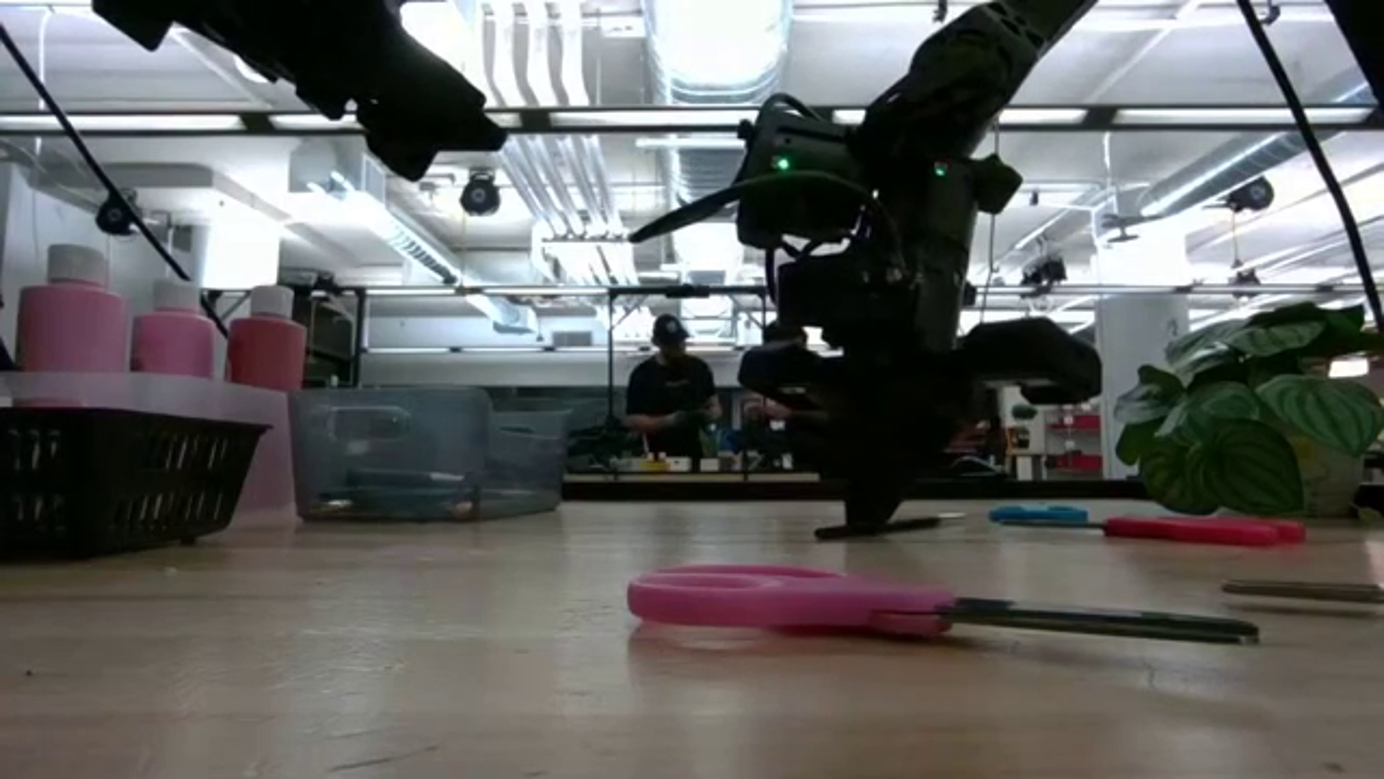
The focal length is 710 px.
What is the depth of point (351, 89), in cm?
33.7
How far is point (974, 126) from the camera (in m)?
0.381
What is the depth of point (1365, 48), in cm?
40.0
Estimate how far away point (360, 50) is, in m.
0.335
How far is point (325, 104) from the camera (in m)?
0.382
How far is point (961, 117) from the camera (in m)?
0.387
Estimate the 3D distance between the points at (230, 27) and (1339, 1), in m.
0.607
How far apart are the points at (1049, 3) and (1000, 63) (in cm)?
5.4
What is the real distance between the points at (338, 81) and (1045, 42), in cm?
37.1
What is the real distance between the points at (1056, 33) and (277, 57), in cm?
41.4
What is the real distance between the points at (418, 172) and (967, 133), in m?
0.330
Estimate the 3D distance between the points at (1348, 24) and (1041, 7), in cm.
18.1
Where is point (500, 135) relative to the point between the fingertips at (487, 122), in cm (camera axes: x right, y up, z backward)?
0.2, -0.1, -1.7
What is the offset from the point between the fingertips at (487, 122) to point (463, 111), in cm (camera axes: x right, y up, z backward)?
-0.6, -0.2, 1.9
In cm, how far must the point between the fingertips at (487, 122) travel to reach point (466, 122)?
2.7
